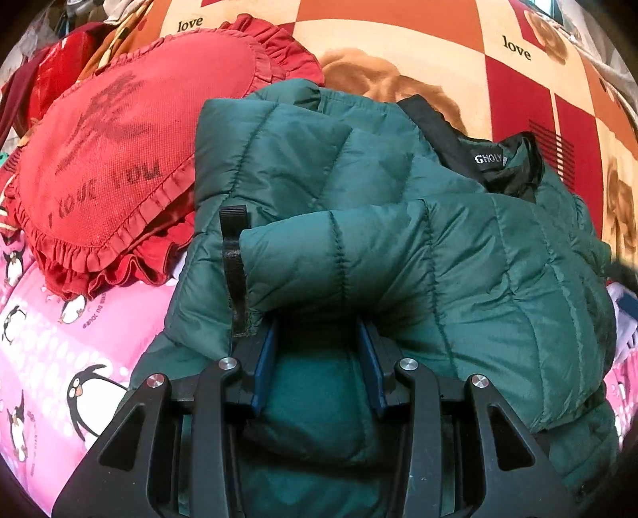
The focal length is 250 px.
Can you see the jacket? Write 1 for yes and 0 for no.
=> 1
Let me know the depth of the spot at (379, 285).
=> About 0.102 m from the camera.
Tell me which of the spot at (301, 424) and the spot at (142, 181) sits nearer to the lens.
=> The spot at (301, 424) is the nearer one.
